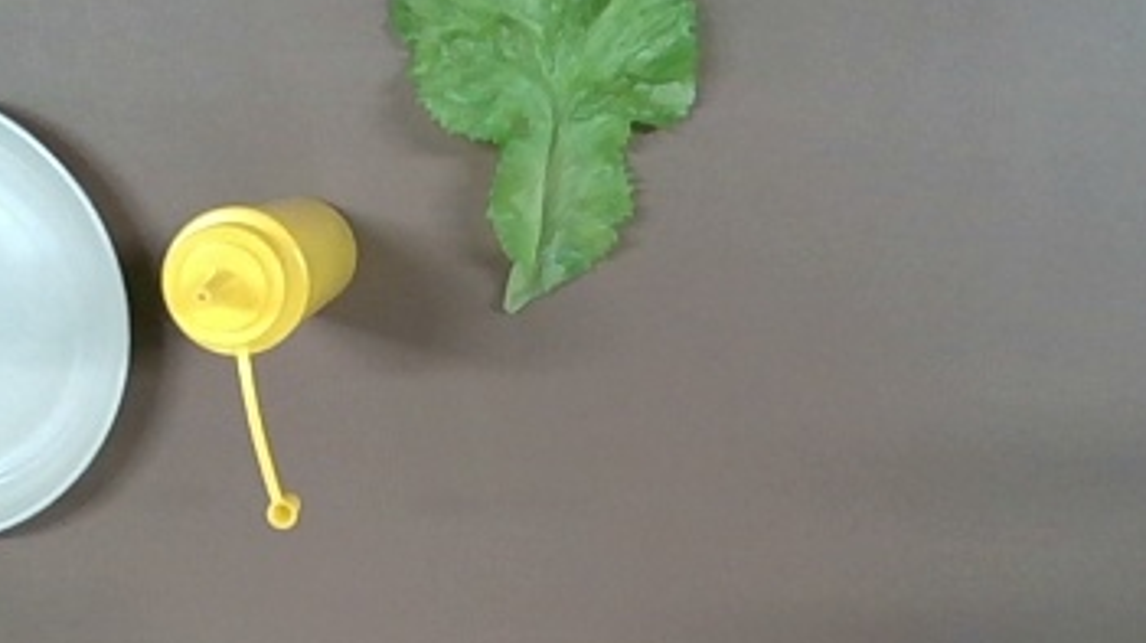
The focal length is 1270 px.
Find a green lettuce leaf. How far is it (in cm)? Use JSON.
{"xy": [540, 8], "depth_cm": 49.6}
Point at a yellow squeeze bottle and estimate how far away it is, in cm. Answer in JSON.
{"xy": [249, 269], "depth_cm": 39.0}
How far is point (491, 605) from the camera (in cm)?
56.9
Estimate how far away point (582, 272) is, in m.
0.528
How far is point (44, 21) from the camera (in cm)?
52.0
